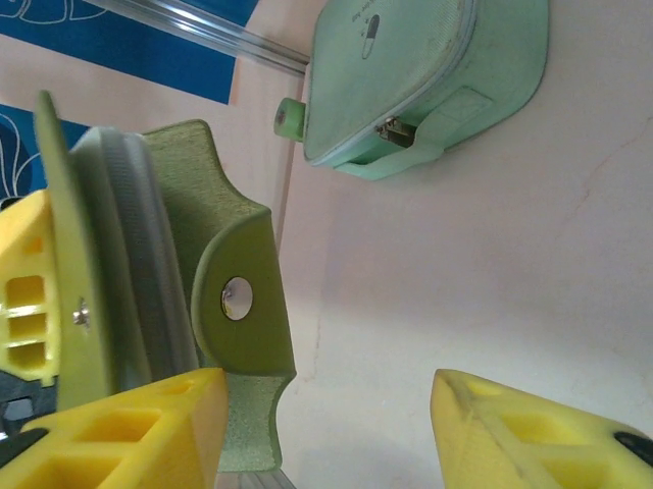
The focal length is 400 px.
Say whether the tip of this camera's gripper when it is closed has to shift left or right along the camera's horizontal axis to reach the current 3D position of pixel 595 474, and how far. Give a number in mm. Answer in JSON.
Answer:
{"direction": "right", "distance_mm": 39}

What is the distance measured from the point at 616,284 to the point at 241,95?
2.327 ft

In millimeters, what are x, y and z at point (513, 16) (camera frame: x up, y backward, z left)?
(158, -275, -131)

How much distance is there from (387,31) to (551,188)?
19.4 cm

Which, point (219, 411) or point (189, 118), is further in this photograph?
point (189, 118)

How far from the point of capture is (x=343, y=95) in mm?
404

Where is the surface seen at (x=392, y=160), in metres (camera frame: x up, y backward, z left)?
(0.078, -0.370, -0.062)

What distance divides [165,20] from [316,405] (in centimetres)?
69.0

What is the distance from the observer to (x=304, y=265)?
2.084ft

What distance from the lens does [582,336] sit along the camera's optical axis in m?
0.243

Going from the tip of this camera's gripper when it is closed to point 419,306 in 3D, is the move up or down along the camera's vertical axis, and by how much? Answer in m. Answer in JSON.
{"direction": "down", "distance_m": 0.025}

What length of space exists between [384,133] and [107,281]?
28.9 cm

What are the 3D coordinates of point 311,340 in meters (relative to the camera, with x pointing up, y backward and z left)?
(-0.136, -0.569, 0.018)

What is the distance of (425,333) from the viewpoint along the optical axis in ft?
1.198

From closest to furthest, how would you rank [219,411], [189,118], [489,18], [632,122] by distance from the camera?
[219,411] → [632,122] → [489,18] → [189,118]

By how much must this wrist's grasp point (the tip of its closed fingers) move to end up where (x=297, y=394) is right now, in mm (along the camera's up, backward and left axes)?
(-185, -487, 41)

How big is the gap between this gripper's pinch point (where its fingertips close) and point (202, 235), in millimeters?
47

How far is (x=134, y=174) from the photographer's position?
0.297 ft

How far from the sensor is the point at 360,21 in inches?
15.51

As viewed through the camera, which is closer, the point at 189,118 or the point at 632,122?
the point at 632,122

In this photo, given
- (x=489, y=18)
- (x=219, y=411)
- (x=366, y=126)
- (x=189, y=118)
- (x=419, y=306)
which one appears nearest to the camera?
(x=219, y=411)

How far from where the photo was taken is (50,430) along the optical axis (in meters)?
0.064

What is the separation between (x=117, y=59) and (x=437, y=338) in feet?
2.251

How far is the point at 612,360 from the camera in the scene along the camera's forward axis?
0.226 metres

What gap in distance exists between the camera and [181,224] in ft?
0.320

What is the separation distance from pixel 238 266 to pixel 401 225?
0.347 meters

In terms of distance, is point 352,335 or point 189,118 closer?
point 352,335
